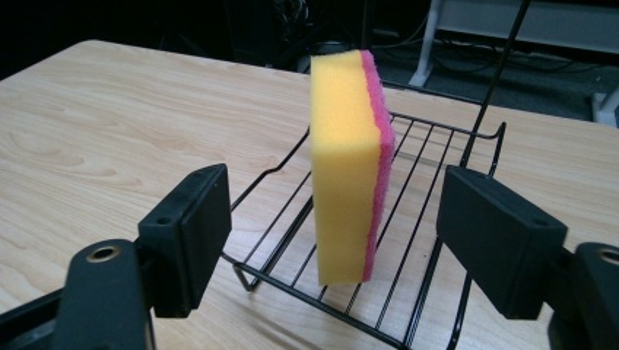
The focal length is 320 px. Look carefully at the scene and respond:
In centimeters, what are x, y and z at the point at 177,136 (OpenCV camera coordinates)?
(-14.7, -4.3, 35.4)

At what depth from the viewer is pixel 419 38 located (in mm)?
1716

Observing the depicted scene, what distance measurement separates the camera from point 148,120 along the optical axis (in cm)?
38.2

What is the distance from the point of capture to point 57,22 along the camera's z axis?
1045 mm

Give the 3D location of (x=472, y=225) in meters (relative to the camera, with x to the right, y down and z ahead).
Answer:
(0.044, 0.014, 0.085)

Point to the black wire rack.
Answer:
(429, 146)

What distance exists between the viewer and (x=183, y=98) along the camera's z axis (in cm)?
41.0

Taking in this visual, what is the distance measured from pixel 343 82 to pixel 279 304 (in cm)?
15.5

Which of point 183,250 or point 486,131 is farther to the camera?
point 486,131

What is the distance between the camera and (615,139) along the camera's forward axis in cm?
30.3

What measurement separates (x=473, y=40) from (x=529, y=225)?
195.4 cm

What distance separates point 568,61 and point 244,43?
1.639m

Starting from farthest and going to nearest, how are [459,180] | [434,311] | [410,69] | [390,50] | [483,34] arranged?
[390,50], [410,69], [483,34], [434,311], [459,180]

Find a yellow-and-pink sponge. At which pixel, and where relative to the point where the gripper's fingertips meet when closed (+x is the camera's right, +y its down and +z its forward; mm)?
(351, 168), offset (7, -9, 4)

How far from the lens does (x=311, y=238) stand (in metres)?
0.250

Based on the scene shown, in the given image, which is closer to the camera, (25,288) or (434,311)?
(434,311)

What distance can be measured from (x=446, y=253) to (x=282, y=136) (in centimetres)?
19.5

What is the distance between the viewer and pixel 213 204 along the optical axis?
0.286 feet

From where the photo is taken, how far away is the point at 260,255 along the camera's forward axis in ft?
0.795
